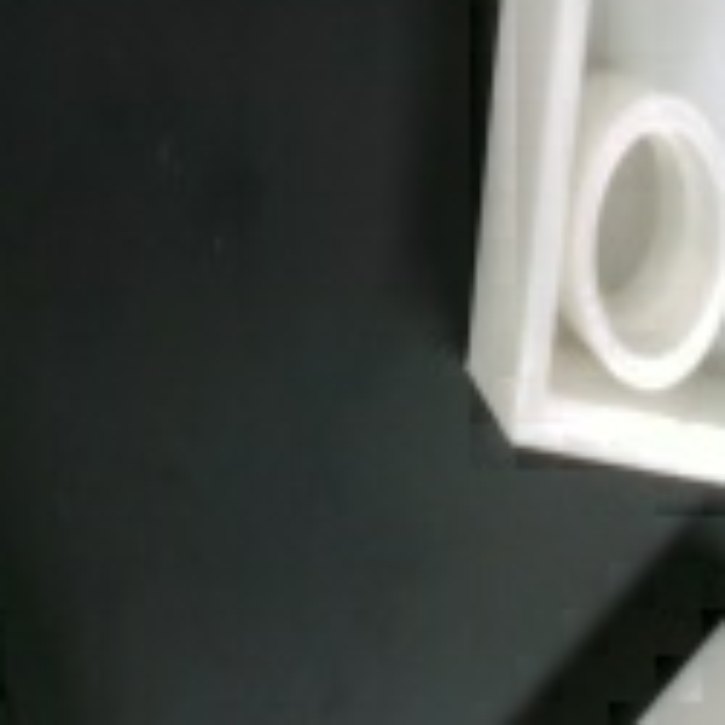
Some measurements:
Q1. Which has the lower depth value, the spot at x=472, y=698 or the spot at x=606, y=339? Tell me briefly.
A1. Going with the spot at x=606, y=339.

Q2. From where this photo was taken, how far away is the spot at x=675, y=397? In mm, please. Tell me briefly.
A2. I'd estimate 196 millimetres.

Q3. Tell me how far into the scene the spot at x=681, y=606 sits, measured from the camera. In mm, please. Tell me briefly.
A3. It's roughly 220 millimetres from the lens.

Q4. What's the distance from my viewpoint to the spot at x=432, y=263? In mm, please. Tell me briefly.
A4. It's roughly 199 millimetres from the lens.

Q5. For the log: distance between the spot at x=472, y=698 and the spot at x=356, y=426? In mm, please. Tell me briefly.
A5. About 47 millimetres apart.

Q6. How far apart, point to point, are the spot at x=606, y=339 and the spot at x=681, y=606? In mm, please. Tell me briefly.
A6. 58 millimetres

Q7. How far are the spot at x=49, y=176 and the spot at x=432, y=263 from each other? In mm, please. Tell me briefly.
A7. Just about 81 millimetres.

